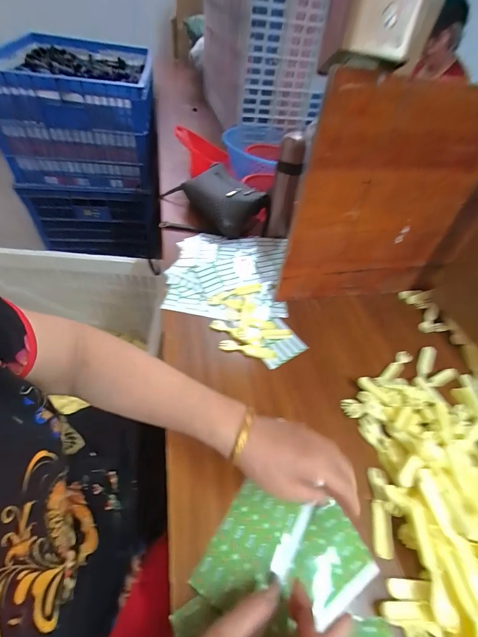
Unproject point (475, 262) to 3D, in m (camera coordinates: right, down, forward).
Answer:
(0.551, -0.131, 0.673)

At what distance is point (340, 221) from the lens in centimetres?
51.4

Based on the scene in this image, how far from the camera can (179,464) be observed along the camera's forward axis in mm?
400

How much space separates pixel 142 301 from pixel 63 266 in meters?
0.29

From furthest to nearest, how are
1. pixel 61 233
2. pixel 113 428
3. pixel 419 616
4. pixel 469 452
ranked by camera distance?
pixel 61 233 → pixel 113 428 → pixel 469 452 → pixel 419 616

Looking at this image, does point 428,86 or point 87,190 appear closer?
point 428,86

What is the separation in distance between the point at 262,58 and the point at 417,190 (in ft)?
2.95

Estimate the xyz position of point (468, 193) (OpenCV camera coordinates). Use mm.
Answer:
(422, -230, 533)

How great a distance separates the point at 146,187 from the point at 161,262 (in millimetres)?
730

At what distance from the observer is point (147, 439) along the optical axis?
63.4 centimetres

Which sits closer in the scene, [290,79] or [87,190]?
[290,79]

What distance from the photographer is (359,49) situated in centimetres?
33.8

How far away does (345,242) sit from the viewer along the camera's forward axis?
558 millimetres

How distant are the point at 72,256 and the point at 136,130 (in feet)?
2.26

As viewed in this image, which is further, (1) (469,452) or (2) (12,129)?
(2) (12,129)

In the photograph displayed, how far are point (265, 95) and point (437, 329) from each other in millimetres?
1033

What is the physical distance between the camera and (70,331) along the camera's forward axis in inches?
12.30

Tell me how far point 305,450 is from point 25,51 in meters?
2.04

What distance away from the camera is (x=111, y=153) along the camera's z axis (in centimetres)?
132.7

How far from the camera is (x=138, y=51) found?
5.752ft

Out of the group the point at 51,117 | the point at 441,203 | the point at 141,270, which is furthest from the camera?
the point at 51,117

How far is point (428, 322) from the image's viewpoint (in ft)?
2.13

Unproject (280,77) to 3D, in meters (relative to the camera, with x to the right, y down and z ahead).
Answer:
(0.150, -0.874, 1.047)
